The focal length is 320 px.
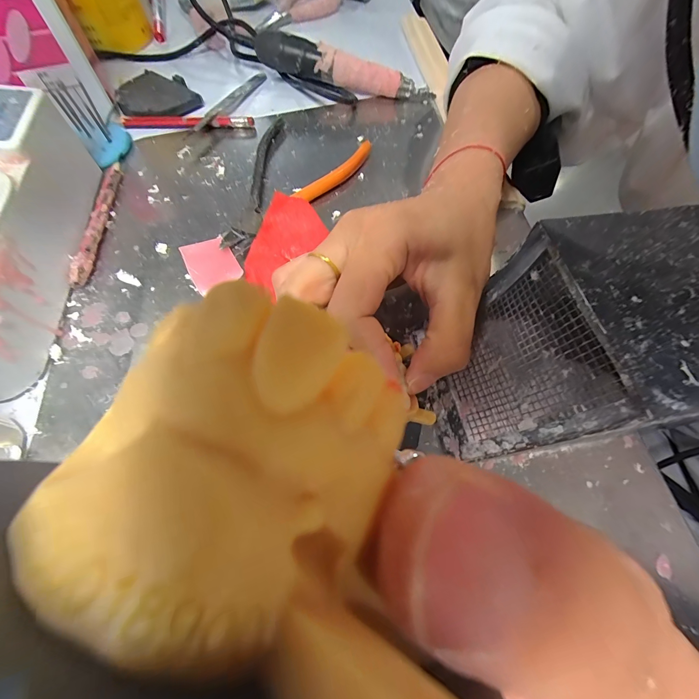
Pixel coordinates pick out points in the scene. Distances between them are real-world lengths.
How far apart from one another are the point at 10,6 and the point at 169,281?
0.640 ft

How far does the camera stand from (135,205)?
24.5 centimetres

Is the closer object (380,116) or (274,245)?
(274,245)

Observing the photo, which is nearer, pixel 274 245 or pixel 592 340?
pixel 592 340

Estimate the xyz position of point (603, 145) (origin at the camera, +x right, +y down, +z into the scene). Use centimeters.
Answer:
(26.3, -21.1, 33.5)

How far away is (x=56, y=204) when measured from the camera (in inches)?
8.12

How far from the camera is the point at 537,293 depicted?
5.74 inches

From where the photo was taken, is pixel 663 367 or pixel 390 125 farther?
pixel 390 125

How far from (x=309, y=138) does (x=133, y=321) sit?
213 mm

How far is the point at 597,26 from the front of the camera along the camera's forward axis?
210 mm

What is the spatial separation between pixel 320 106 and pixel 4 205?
261 millimetres

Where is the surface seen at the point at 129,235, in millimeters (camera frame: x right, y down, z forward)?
(-157, -81, 231)

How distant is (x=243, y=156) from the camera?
270 millimetres

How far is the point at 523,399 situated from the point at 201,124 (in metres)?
0.325

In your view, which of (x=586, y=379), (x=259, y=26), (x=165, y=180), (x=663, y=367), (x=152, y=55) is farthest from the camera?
(x=259, y=26)

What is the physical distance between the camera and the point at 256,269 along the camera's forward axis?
0.210 metres

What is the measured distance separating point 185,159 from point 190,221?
73 millimetres

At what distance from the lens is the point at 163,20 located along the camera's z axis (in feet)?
1.134

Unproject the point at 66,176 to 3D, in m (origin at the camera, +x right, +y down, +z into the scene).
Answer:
(-0.187, -0.114, 0.214)

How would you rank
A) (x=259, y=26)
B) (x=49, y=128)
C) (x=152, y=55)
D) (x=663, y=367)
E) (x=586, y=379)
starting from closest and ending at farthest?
1. (x=663, y=367)
2. (x=586, y=379)
3. (x=49, y=128)
4. (x=152, y=55)
5. (x=259, y=26)

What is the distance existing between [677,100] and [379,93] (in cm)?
28.3

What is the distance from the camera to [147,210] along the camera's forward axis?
243mm
